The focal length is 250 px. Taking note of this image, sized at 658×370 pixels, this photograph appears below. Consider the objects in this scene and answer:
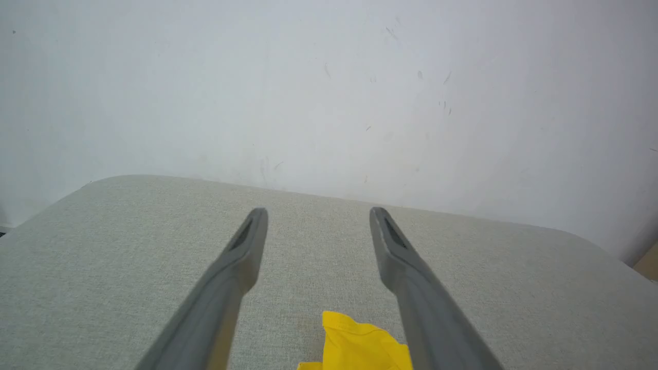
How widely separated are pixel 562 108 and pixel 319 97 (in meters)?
0.594

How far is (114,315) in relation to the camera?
0.721 ft

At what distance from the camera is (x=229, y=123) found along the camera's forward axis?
58.2 cm

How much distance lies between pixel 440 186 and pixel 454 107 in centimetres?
20.7

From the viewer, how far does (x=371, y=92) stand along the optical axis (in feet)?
1.861

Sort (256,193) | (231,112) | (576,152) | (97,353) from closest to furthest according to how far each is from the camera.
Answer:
(97,353) → (256,193) → (231,112) → (576,152)

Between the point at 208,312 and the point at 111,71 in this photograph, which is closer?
the point at 208,312

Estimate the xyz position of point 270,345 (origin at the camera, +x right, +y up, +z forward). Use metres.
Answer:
(-0.050, -0.146, 0.219)

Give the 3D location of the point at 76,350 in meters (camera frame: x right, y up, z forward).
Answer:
(-0.202, -0.139, 0.191)

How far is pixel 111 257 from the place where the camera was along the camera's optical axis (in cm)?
28.0

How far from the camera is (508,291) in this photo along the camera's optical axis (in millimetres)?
327

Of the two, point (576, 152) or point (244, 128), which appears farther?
point (576, 152)

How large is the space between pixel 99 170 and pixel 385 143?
0.708 meters

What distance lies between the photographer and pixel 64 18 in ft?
1.548

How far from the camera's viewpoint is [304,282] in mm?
283

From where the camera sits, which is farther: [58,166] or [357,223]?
[58,166]

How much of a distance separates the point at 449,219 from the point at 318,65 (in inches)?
16.36

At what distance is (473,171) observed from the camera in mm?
667

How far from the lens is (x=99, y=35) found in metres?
0.490

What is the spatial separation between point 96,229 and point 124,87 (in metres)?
0.367

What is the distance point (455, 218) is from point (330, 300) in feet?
1.207

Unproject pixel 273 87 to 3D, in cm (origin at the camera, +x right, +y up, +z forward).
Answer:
(-11.8, 19.5, 55.3)

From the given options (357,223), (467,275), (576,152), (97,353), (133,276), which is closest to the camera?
(97,353)
